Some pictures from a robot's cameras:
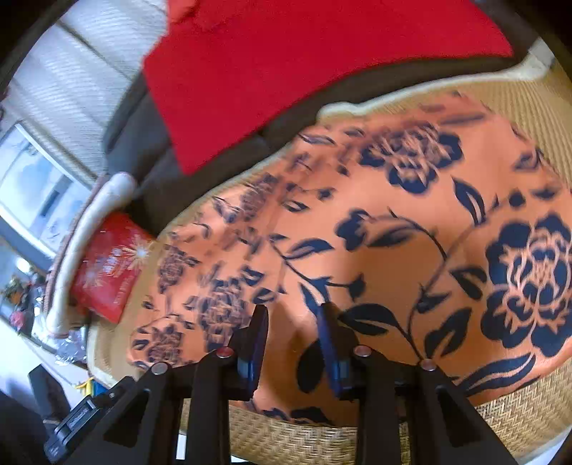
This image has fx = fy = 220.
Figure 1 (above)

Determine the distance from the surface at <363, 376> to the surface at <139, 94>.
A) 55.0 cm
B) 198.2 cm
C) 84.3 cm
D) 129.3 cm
C

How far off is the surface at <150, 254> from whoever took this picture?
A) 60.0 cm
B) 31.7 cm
A

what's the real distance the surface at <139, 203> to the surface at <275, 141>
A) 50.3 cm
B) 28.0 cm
A

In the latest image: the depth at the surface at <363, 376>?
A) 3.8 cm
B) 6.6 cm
B

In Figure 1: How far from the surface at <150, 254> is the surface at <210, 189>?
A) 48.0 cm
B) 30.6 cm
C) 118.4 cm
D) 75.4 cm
B

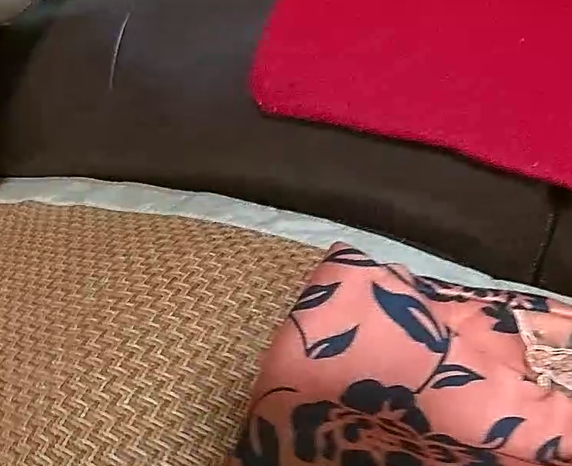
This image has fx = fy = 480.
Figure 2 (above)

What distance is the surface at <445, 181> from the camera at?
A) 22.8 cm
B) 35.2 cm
B

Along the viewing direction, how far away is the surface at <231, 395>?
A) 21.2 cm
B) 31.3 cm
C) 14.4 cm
A

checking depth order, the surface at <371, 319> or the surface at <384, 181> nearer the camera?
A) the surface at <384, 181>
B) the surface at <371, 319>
B

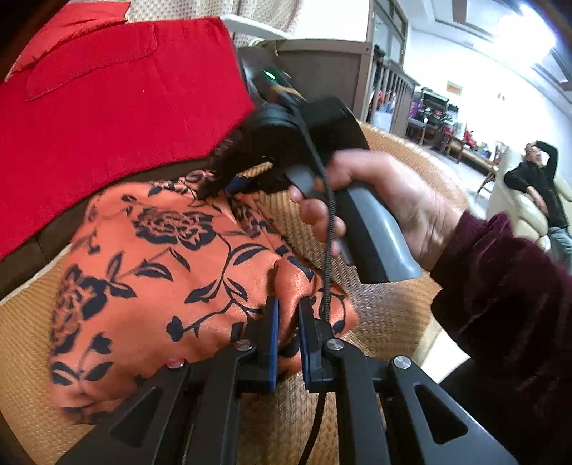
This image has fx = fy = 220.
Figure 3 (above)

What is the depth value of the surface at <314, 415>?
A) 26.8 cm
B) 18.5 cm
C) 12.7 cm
C

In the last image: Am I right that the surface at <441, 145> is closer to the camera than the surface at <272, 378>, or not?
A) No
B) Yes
A

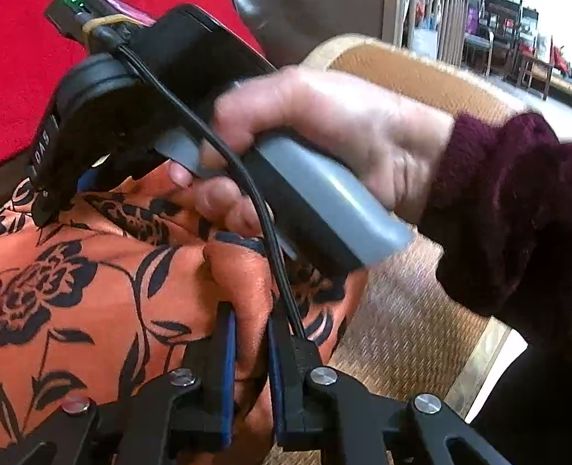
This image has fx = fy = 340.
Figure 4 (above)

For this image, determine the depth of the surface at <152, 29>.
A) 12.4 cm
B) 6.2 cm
A

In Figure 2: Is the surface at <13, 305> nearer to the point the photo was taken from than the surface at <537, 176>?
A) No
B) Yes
B

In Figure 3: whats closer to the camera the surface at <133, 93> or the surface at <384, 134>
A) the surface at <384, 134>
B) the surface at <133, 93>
B

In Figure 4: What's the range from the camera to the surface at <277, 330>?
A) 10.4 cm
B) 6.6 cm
A

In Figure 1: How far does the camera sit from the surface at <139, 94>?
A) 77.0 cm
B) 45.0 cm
B

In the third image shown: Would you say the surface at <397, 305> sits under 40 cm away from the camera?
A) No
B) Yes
B

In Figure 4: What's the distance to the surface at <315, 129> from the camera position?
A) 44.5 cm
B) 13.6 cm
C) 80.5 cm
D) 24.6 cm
B

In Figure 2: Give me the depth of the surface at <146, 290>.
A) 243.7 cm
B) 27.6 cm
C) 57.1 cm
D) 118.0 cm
B

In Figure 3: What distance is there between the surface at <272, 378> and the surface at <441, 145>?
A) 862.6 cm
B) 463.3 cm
B

